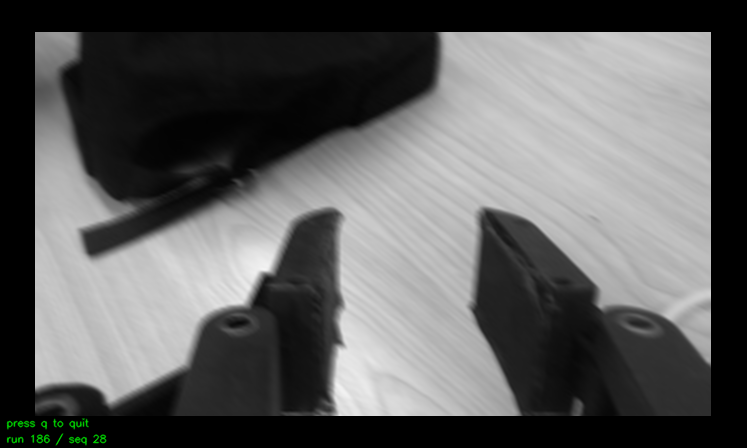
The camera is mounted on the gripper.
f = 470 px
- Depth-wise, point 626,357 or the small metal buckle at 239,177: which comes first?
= point 626,357
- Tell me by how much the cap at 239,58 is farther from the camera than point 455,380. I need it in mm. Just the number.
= 37
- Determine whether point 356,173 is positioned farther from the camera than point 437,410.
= Yep.
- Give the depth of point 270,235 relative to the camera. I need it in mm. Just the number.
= 221
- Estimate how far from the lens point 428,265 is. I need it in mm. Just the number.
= 211
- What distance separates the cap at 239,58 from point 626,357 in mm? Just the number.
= 202
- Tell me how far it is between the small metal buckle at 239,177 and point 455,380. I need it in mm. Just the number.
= 145
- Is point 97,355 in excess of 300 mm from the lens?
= Nope.
